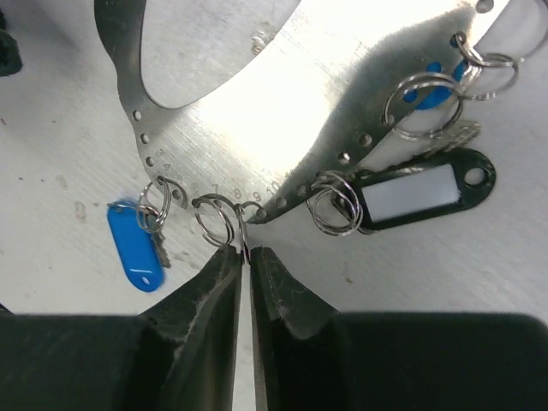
Question: Now find how far the spot at pixel (x=199, y=62) is from the spot at pixel (x=343, y=278). Report lengths in metres.
Answer: 0.101

Question: camera to the spot at pixel (x=1, y=111) distance pls
Report lengths in metres.
Answer: 0.167

Question: the spot at pixel (x=343, y=278) vs the spot at pixel (x=214, y=52), which is further away
Answer: spot at pixel (x=343, y=278)

Question: depth of the spot at pixel (x=472, y=172)
Report lengths in metres.
Answer: 0.126

Question: Find the distance between the spot at pixel (x=199, y=62) and the camera. Report lengths in metres.
Answer: 0.135

